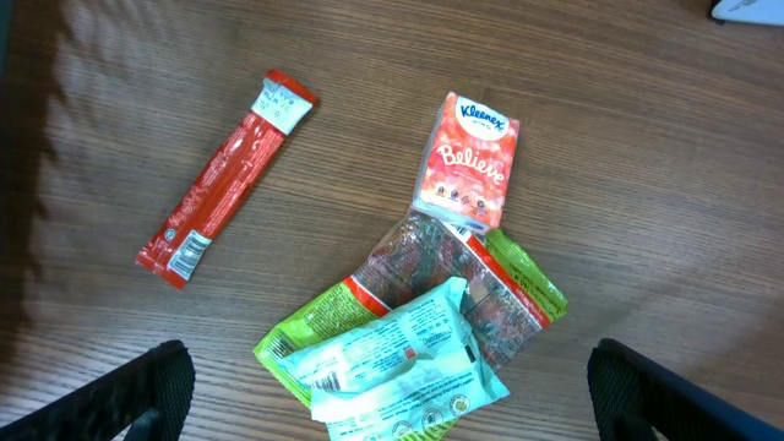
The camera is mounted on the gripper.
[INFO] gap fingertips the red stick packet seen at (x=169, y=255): 211 millimeters
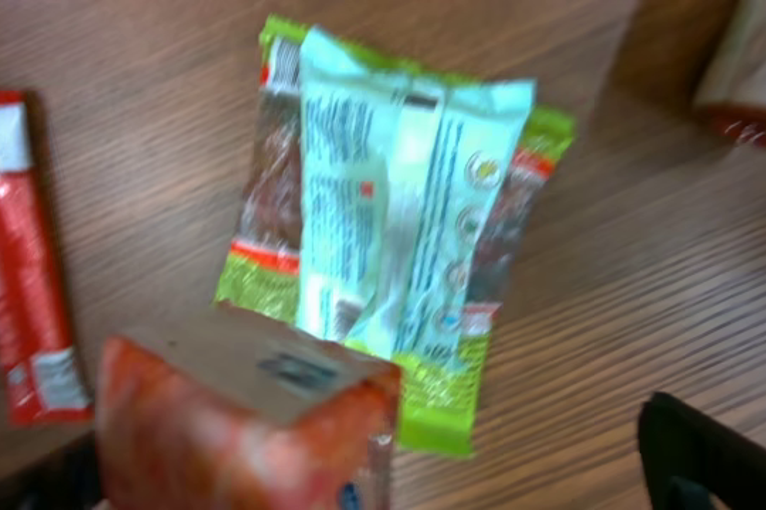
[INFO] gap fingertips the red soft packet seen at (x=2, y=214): 195 millimeters
